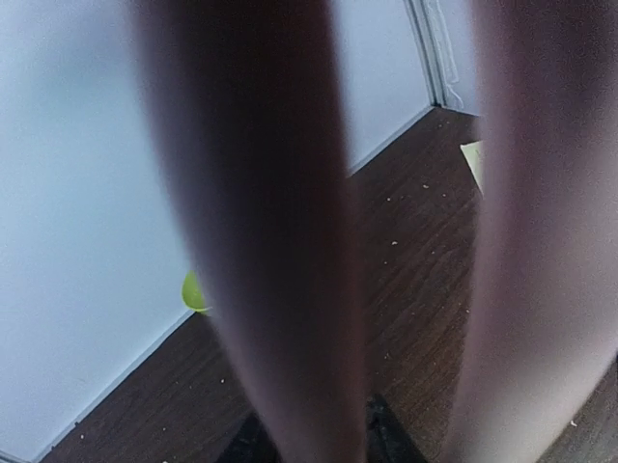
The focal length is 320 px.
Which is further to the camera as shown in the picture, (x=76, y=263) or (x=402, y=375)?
(x=76, y=263)

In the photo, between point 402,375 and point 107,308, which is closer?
point 402,375

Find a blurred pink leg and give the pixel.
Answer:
(281, 242)

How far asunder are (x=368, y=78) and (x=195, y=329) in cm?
49.9

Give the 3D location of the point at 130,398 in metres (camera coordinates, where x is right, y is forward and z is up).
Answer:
(-0.282, 0.397, -0.239)

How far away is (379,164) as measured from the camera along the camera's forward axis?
538mm

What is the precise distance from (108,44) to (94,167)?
154 mm

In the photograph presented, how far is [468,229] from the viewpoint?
1.247 feet

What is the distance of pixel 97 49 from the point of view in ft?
0.913

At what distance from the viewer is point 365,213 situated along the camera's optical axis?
47.1 cm

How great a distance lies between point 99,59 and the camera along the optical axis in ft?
0.937

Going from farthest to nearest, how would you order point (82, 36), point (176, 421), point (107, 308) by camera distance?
point (107, 308) → point (176, 421) → point (82, 36)

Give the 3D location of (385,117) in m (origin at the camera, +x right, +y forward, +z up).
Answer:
(0.129, 0.574, 0.234)

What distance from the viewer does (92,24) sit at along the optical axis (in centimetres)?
26.1

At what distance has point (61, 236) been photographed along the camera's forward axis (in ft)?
1.106

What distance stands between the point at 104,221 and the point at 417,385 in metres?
0.423

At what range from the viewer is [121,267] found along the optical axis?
0.404 m

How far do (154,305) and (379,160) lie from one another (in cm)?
44.2
